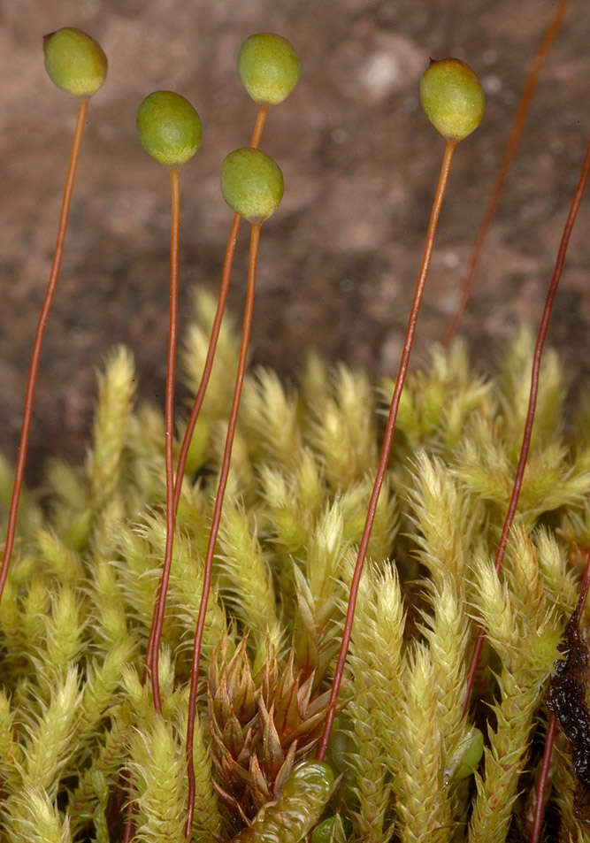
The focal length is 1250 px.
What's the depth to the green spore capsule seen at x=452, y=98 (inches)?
~1.3 inches
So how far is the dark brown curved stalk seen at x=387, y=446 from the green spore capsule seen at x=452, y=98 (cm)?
~0.9 centimeters
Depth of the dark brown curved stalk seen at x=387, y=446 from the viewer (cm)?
~3.4 centimeters
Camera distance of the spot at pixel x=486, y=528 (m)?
~0.039 meters
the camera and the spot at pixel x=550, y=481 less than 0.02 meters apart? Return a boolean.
false
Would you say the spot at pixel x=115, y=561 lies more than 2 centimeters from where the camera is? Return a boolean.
true
